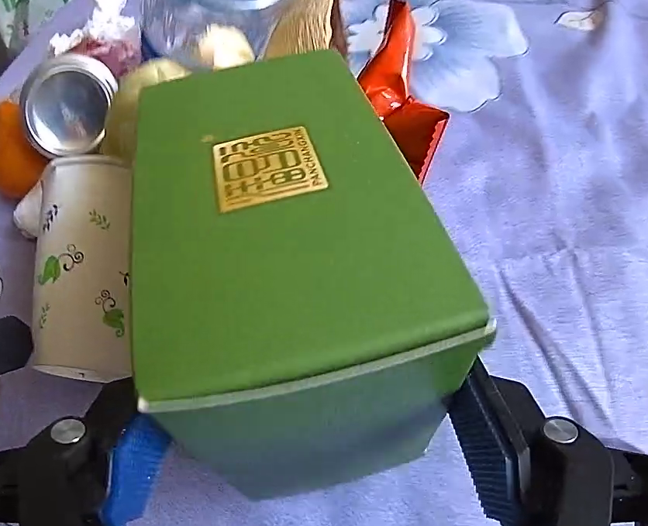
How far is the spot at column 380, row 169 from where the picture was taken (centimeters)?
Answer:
10.2
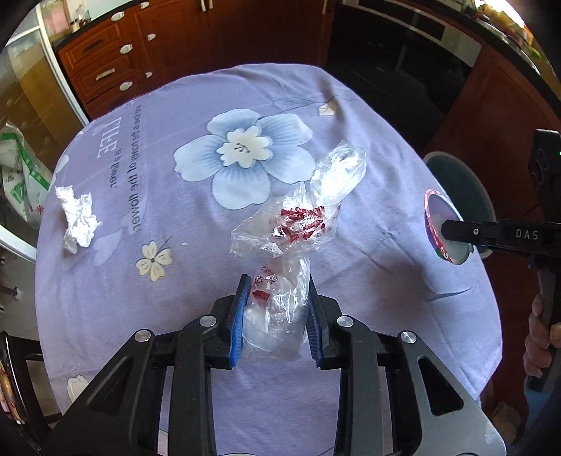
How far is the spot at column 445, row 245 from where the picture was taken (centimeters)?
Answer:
14.3
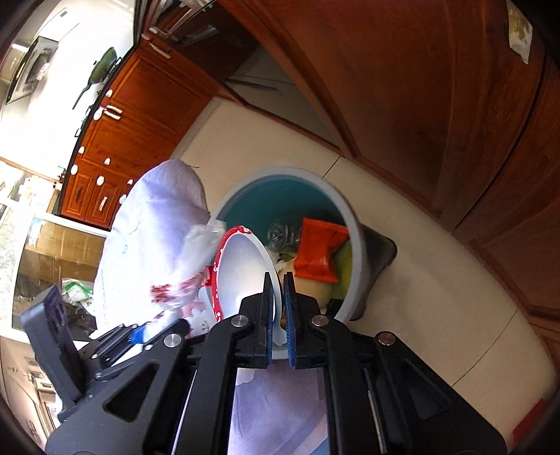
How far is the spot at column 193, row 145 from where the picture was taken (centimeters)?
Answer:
129.5
